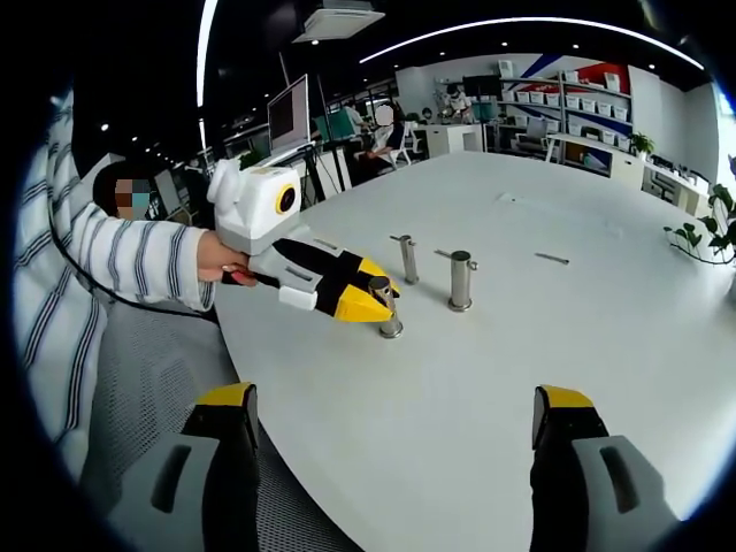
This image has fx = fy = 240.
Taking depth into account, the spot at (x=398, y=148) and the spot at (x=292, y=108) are 79.3 inches apart.
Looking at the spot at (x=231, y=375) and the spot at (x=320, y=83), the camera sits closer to the spot at (x=231, y=375).
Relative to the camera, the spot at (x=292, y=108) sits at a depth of 25.4 inches.
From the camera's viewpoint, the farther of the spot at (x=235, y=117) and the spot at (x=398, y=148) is the spot at (x=235, y=117).
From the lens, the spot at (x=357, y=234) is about 18.0 inches away.
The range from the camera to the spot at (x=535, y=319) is 8.8 inches.
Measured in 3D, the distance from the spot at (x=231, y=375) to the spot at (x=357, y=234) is 12.9 inches.
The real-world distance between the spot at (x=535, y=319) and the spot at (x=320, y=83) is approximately 86.3 inches.
